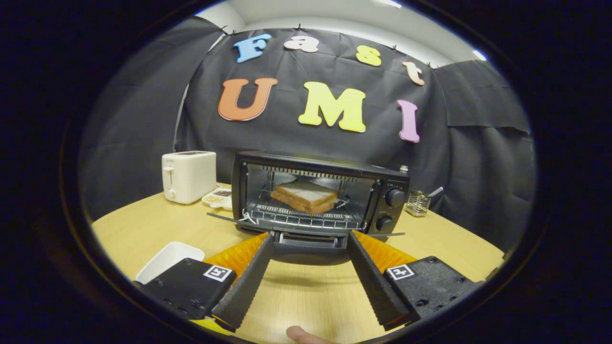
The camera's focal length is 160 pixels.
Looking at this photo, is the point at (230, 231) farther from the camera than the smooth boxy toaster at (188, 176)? No
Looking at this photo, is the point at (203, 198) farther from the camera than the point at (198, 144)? No
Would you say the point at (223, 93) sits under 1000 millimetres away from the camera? Yes
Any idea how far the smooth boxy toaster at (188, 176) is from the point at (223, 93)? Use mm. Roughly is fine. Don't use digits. Five hundred ninety-seven millimetres
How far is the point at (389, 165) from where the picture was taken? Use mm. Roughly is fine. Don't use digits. Seven hundred seventy millimetres
